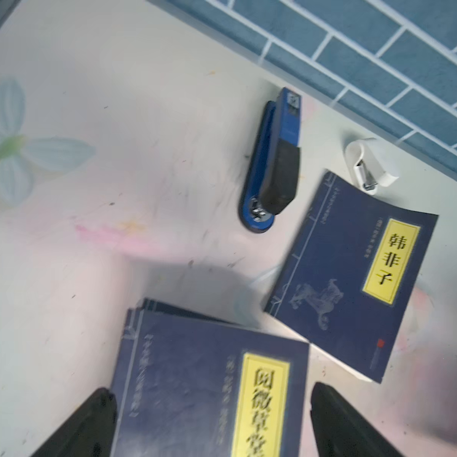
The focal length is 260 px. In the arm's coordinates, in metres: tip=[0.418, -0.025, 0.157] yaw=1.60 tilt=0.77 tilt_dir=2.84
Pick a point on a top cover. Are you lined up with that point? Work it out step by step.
Top cover: at (203, 395)
Where the gripper would land if lowered vertically: (174, 352)
Offset right in the image ≈ 0.021 m
Offset up in the image ≈ -0.027 m
Image right, in the arm's axes = (cos(yaw), sin(yaw)) = (cos(1.60), sin(1.60)) = (-0.029, 1.000)
Image up, in the arm's axes = (-sin(yaw), cos(yaw)) = (-1.000, -0.029)
Move = offset right × image right + offset up × image up = 0.021 × (-0.029, 1.000) + (-0.027) × (-1.000, -0.029) = (0.026, 0.022) m
Target = tip + move = (0.418, -0.025) + (0.026, 0.022) = (0.444, -0.003) m
Distance to move = √(0.026² + 0.022²) = 0.034 m
Lined up (within 0.02 m)? 0.034 ≥ 0.02, so no
